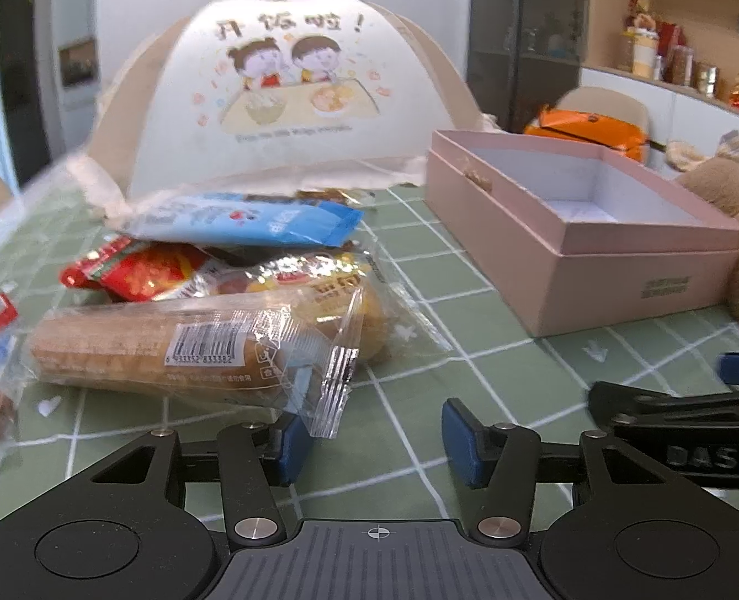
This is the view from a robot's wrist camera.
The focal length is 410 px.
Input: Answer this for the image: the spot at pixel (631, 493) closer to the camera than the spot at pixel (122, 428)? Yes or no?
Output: Yes
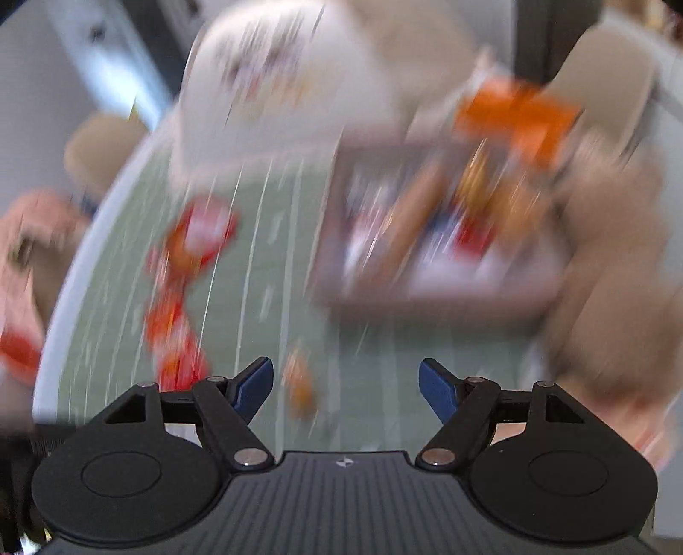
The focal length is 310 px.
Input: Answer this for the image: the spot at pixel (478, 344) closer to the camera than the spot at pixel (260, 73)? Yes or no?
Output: Yes
